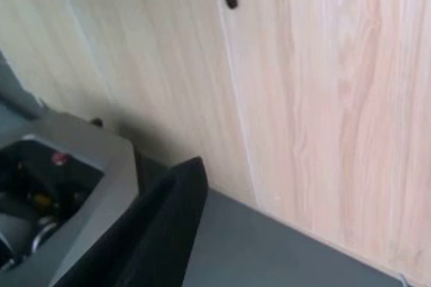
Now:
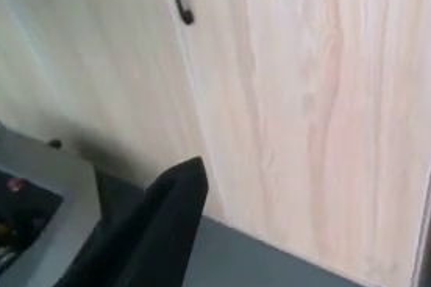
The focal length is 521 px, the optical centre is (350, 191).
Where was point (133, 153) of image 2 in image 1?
[169, 134]
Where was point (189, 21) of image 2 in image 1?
[233, 5]
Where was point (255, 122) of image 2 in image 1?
[290, 106]
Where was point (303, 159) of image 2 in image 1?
[335, 144]
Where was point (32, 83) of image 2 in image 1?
[77, 64]
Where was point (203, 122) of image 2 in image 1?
[240, 105]
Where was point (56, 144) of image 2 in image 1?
[98, 122]
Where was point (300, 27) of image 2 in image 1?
[340, 13]
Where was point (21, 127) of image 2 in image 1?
[63, 106]
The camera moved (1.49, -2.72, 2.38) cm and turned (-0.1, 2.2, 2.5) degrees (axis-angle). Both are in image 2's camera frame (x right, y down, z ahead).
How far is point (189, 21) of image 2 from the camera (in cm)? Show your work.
Same point in image 1: (233, 5)
Lens distortion: small
Without the rotation = (233, 5) rotated by (0.1, -2.2, -2.5) degrees = (204, 8)
Disparity in x = 204 - 189 = 15 px
Pixels from centre = 204 - 350 = -146 px
Depth = (focal length * move right - pixels from centre * move ahead) / disparity = (521 * 1.49 - (-146) * 2.38) / 15 = (776.29 - (-347.48)) / 15 = 1123.77 / 15 = 74.9 cm
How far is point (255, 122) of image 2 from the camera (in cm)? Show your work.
Same point in image 1: (290, 106)
Lens distortion: small
Without the rotation = (290, 106) rotated by (0.1, -2.2, -2.5) degrees = (266, 108)
Disparity in y = 108 - 122 = -14 px
Pixels from centre = 108 - 191 = -83 px
Depth = (focal length * move down - pixels from centre * move ahead) / disparity = (521 * (-2.72) - (-83) * 2.38) / (-14) = (-1417.12 - (-197.54)) / (-14) = -1219.58 / (-14) = 87.1 cm
